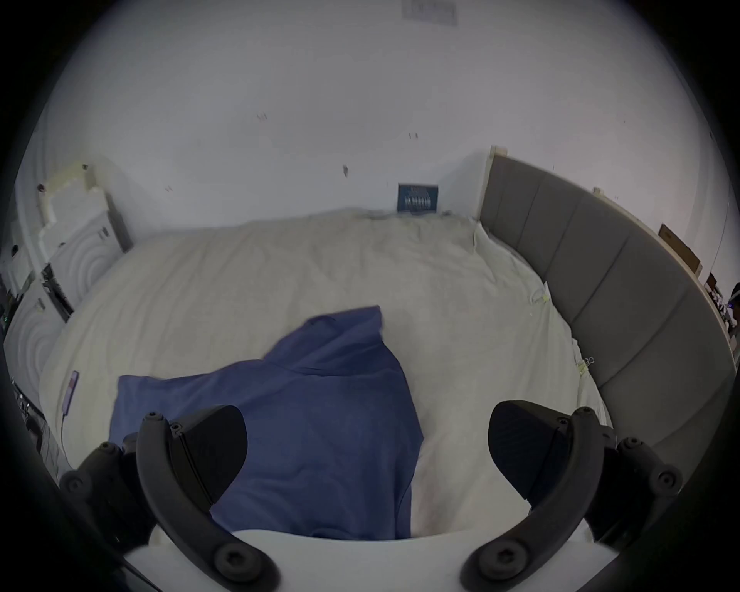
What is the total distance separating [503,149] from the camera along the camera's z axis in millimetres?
635

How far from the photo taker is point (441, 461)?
0.758 ft

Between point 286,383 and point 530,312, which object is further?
point 530,312

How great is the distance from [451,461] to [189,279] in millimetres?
782

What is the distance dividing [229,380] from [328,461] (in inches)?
8.50

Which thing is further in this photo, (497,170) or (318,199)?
(318,199)

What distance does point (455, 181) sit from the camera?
0.821 meters

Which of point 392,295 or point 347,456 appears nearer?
point 347,456

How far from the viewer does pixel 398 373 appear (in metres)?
0.324

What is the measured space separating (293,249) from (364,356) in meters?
0.430

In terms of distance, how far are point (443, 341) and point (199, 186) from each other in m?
1.234

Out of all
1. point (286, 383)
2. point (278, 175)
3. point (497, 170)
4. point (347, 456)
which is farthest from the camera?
point (278, 175)

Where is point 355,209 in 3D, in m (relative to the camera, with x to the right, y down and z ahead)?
(-0.065, -0.385, 0.910)

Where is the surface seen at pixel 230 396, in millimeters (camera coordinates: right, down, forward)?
(-232, 166, 291)

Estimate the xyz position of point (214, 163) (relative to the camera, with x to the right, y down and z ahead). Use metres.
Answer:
(-0.718, -0.615, 0.719)

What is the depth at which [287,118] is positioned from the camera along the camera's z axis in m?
0.636

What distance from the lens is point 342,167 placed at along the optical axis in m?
0.794

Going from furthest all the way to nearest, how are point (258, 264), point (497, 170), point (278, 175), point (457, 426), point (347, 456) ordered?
point (278, 175), point (497, 170), point (258, 264), point (457, 426), point (347, 456)

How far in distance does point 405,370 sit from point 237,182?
103.5cm

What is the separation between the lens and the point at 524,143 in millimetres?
651

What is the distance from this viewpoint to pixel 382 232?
702mm

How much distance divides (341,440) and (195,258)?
771 millimetres

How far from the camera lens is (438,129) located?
67.4 centimetres
